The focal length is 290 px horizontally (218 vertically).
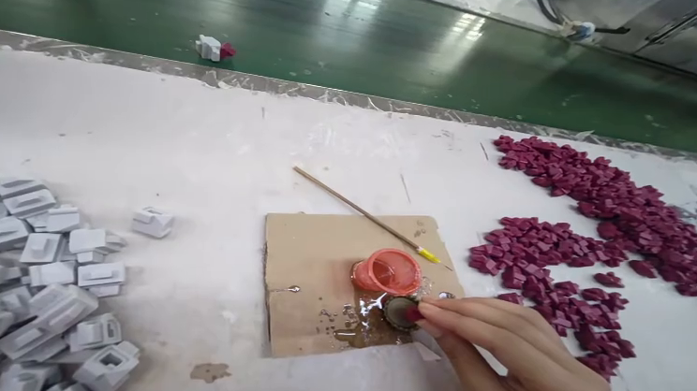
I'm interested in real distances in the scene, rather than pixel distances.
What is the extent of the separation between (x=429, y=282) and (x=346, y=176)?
0.436 feet

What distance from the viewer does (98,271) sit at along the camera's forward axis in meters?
0.127

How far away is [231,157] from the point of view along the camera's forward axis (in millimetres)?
228

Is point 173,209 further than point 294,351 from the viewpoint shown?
Yes

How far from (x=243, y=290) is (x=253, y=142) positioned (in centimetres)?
16.2

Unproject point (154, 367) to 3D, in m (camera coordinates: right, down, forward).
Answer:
(-0.103, 0.123, 0.130)

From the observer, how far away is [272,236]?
19.9 centimetres

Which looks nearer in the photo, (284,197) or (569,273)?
(284,197)

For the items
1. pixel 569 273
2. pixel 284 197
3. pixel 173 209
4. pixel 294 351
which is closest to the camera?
pixel 294 351

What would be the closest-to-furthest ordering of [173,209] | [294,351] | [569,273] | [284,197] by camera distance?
[294,351], [173,209], [284,197], [569,273]

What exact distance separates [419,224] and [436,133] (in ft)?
0.531

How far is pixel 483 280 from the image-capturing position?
10.38 inches

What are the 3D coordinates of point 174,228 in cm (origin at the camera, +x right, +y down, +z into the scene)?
(-11.6, 2.9, 17.4)

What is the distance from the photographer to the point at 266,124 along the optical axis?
0.265 meters

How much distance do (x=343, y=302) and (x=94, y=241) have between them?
0.160m

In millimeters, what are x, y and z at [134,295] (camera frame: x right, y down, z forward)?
(-125, 77, 144)

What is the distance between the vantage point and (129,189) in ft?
0.581

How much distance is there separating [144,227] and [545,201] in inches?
15.62

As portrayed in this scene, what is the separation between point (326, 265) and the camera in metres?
0.203

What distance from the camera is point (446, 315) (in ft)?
0.566

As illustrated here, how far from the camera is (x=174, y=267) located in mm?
163

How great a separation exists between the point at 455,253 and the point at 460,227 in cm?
3.5

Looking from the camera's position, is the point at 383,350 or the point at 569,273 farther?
the point at 569,273
